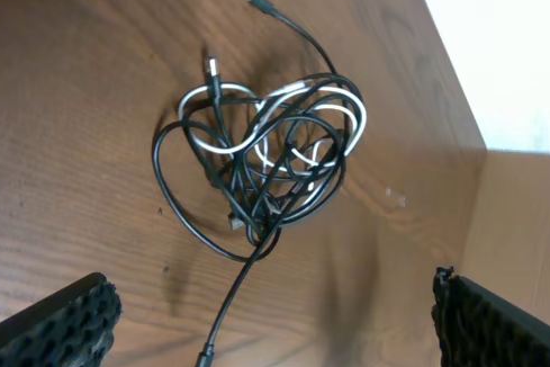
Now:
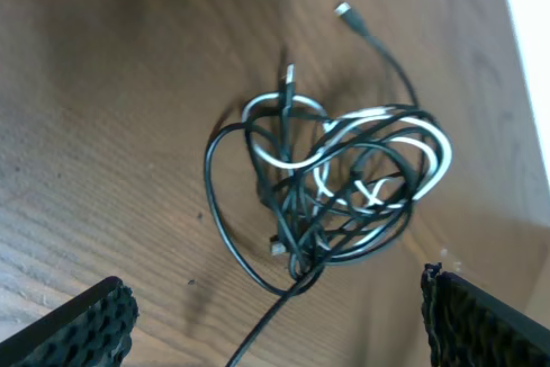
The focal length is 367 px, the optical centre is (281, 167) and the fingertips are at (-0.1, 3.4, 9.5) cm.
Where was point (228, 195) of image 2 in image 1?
[181, 186]
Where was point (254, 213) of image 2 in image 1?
[209, 196]
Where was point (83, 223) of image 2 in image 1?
[54, 241]
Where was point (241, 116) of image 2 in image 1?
[177, 114]
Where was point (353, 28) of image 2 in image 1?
[264, 11]
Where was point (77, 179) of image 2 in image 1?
[38, 204]
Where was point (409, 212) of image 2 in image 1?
[343, 166]
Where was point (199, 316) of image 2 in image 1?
[180, 297]
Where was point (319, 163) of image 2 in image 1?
[257, 141]
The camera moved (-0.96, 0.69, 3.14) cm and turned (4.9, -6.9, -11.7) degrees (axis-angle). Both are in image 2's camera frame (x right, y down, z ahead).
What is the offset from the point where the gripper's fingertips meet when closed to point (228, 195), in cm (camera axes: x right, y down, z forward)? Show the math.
Match in image 1: (181, 186)
Lens distortion: small
Without the rotation = (181, 186) rotated by (-4.9, 6.9, 11.7) degrees = (222, 201)
Parallax in x = 222 − 228 = -6 px, too small to triangulate
Estimated depth ≈ 25.6 cm
Right of the camera = (x − centre x) × depth / focal length = (228 − 281) × 25.6 / 367 = -3.7 cm
Down from the camera = (y − centre y) × depth / focal length = (195 − 167) × 25.6 / 367 = 2.0 cm
Offset = (right, down, depth) − fingertips = (-3.7, 2.0, 25.6) − (-0.1, 3.4, 9.5) = (-3.6, -1.4, 16.1) cm
Between the fingers? no
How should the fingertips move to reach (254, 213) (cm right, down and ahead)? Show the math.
Match in image 1: (209, 196)
Lens distortion: small
Without the rotation = (209, 196) rotated by (-4.9, 6.9, 11.7) degrees = (246, 216)
Parallax in x = 246 − 254 = -8 px, too small to triangulate
Estimated depth ≈ 27.4 cm
Right of the camera = (x − centre x) × depth / focal length = (254 − 281) × 27.4 / 367 = -2.0 cm
Down from the camera = (y − centre y) × depth / focal length = (213 − 167) × 27.4 / 367 = 3.4 cm
Offset = (right, down, depth) − fingertips = (-2.0, 3.4, 27.4) − (-0.1, 3.4, 9.5) = (-1.9, 0.0, 17.9) cm
Between the fingers? no
